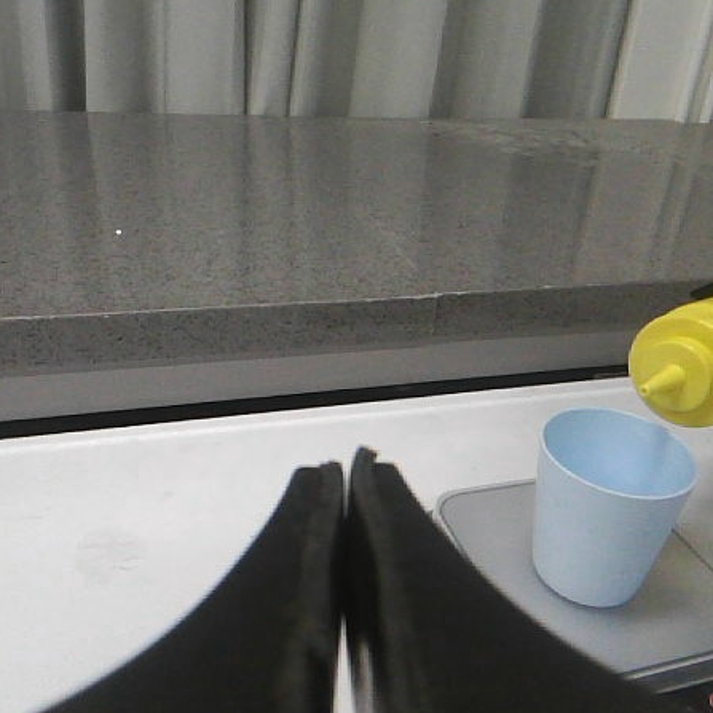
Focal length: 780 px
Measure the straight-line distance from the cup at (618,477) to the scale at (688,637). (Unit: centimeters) Just about 8.3 cm.
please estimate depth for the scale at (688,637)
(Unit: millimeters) 392 mm, roughly.
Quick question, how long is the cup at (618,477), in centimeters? Somewhere around 10.0 cm.
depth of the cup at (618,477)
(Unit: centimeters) I'd say 41.1 cm.
